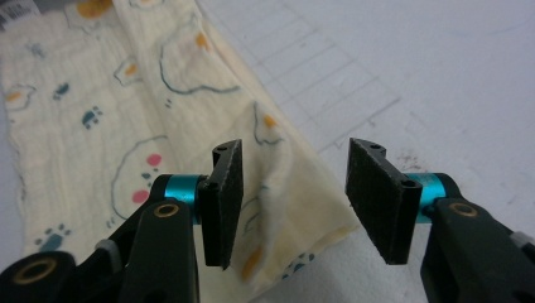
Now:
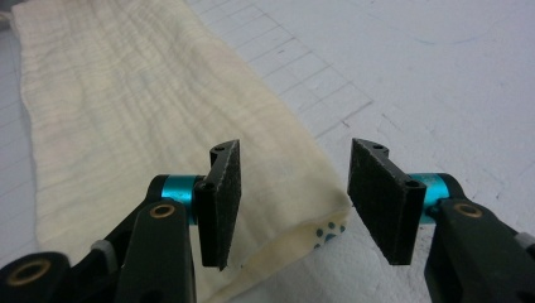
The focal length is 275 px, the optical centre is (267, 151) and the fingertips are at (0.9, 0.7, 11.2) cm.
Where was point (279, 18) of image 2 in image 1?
[300, 8]
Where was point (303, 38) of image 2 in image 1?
[326, 30]
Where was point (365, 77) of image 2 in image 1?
[392, 72]
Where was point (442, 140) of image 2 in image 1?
[475, 141]
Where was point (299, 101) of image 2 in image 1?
[323, 98]
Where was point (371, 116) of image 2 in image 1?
[399, 115]
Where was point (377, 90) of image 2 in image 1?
[405, 86]
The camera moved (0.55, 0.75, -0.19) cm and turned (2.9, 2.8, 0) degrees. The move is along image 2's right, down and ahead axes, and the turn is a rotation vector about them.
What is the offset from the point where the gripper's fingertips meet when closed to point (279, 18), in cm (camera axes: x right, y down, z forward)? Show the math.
In image 1: (300, 8)
Lens distortion: small
Without the rotation = (300, 8) rotated by (-2.9, -2.8, 0) degrees = (286, 26)
Parallax in y = 26 - 18 = 8 px, too small to triangulate
Depth ≈ 21.5 cm
Right of the camera = (x - centre x) × depth / focal length = (279 - 267) × 21.5 / 275 = 0.9 cm
Down from the camera = (y - centre y) × depth / focal length = (18 - 151) × 21.5 / 275 = -10.4 cm
From the fingertips = (right, down, depth) - fingertips = (0.9, -10.4, 21.5) - (0.9, 0.7, 11.2) = (0.0, -11.1, 10.3) cm
Between the fingers? no
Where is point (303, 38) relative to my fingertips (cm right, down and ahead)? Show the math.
In image 1: (326, 30)
Lens distortion: small
Without the rotation = (326, 30) rotated by (-2.9, -2.8, 0) degrees = (311, 47)
Parallax in y = 47 - 38 = 9 px, too small to triangulate
Depth ≈ 19.9 cm
Right of the camera = (x - centre x) × depth / focal length = (303 - 267) × 19.9 / 275 = 2.6 cm
Down from the camera = (y - centre y) × depth / focal length = (38 - 151) × 19.9 / 275 = -8.2 cm
From the fingertips = (right, down, depth) - fingertips = (2.6, -8.2, 19.9) - (0.9, 0.7, 11.2) = (1.7, -8.9, 8.7) cm
Between the fingers? no
